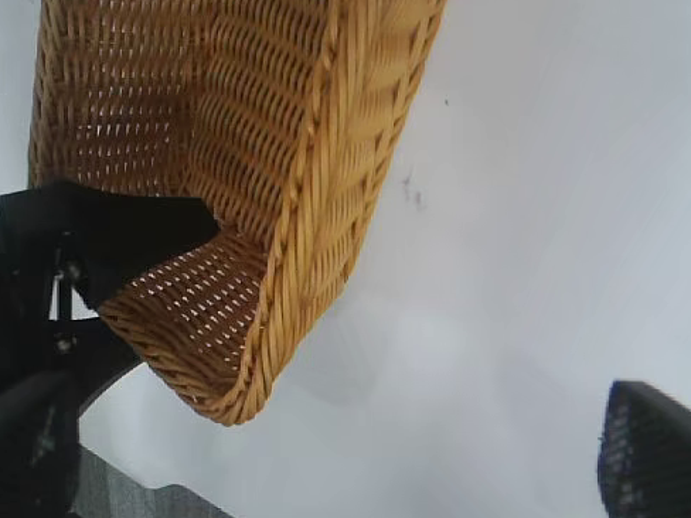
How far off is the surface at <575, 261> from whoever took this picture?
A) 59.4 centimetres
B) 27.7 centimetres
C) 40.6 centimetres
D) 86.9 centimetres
B) 27.7 centimetres
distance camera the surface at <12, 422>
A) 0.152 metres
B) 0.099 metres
B) 0.099 metres
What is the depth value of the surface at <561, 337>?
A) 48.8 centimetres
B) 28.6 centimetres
B) 28.6 centimetres
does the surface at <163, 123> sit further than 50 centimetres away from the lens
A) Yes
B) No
B) No
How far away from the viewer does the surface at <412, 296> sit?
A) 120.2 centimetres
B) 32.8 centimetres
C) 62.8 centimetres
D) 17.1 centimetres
B) 32.8 centimetres
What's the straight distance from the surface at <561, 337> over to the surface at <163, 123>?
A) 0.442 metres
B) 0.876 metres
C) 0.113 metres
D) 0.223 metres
D) 0.223 metres
